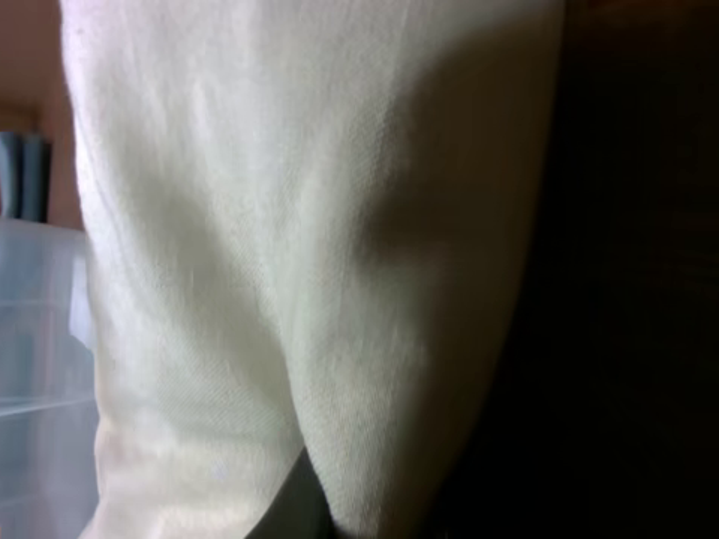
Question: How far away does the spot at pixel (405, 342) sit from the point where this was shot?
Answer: roughly 70 millimetres

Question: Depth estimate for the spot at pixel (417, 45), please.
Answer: roughly 66 millimetres

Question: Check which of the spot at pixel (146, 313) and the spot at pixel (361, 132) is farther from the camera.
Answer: the spot at pixel (146, 313)

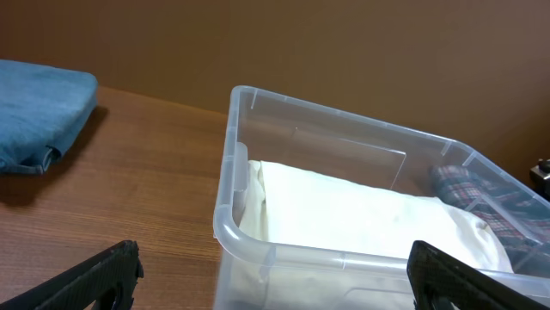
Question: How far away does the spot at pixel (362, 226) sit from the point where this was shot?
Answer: roughly 298 millimetres

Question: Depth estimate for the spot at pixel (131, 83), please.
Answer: roughly 553 millimetres

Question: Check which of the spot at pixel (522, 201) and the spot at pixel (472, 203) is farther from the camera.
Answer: the spot at pixel (472, 203)

